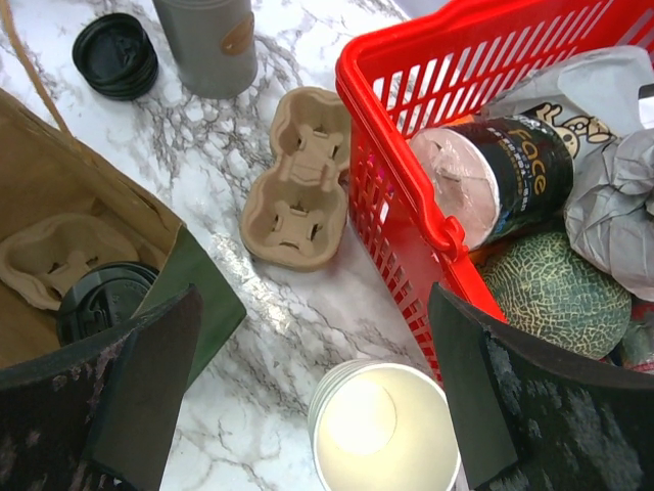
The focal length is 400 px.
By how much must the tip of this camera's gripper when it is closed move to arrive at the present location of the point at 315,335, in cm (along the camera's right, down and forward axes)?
(-1.0, 7.6, 29.2)

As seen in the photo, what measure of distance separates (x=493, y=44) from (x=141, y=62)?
391mm

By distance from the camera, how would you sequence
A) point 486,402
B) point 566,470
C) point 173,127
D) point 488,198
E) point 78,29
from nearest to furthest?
point 566,470
point 486,402
point 488,198
point 173,127
point 78,29

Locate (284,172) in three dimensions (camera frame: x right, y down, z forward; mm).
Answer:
(-49, -82, 440)

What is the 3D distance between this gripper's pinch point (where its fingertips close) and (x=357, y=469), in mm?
137

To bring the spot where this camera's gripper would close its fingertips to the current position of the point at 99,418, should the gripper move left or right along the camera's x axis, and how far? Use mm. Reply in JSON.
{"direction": "left", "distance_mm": 43}

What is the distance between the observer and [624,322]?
12.37 inches

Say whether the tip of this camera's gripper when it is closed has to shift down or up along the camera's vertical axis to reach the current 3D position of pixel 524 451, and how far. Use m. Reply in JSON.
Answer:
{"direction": "down", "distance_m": 0.021}

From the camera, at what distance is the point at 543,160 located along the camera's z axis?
30.6cm

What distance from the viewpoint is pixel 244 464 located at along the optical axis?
39.6 cm

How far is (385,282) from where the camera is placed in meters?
0.456

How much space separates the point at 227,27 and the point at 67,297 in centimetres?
31.5

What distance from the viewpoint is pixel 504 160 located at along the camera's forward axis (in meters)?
0.287

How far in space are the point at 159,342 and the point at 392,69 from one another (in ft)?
0.839

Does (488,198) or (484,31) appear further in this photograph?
(484,31)

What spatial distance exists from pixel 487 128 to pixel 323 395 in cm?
23.1

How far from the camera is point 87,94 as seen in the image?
19.97 inches

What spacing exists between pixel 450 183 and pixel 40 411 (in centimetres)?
27.9

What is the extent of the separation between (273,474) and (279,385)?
0.277 feet

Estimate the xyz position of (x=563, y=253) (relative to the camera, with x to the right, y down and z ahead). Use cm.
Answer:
(18.9, 0.4, 32.2)

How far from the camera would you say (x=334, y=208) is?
0.431 metres

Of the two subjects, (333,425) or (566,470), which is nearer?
(566,470)

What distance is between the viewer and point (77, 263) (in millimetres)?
423

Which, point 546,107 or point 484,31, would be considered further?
point 546,107

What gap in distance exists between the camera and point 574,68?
32.1 centimetres

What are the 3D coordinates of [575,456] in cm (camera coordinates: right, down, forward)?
(4.0, 3.4, 6.4)

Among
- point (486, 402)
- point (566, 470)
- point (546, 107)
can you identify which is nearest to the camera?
point (566, 470)
